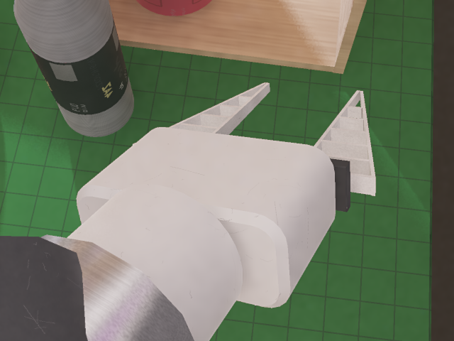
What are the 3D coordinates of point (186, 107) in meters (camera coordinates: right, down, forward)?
(-0.033, -0.052, 0.557)

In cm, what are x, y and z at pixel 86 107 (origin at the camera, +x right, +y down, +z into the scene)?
(-10.4, -4.7, 49.8)

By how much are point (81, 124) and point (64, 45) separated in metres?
0.12

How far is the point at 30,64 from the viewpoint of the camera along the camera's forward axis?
57.1cm

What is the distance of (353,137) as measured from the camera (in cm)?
32.2

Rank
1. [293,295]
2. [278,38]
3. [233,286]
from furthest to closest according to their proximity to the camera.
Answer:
[278,38] → [293,295] → [233,286]

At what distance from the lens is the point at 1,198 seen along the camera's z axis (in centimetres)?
52.6

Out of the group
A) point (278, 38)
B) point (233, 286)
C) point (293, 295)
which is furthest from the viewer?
point (278, 38)

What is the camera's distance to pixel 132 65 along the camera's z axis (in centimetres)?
57.1

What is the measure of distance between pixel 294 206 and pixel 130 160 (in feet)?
0.25

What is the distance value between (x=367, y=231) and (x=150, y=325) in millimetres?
356

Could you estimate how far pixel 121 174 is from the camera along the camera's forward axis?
0.879 ft

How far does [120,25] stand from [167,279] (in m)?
0.41

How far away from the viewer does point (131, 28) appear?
1.887ft

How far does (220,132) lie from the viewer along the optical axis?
33.8cm

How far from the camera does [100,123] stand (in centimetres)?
52.6

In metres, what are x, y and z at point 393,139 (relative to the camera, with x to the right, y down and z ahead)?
(0.136, -0.025, 0.546)

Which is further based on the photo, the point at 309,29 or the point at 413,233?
the point at 309,29

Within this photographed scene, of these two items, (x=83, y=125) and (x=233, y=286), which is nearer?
(x=233, y=286)

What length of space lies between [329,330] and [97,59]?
25.3cm

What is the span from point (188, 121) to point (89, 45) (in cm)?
11.9

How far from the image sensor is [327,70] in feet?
1.87
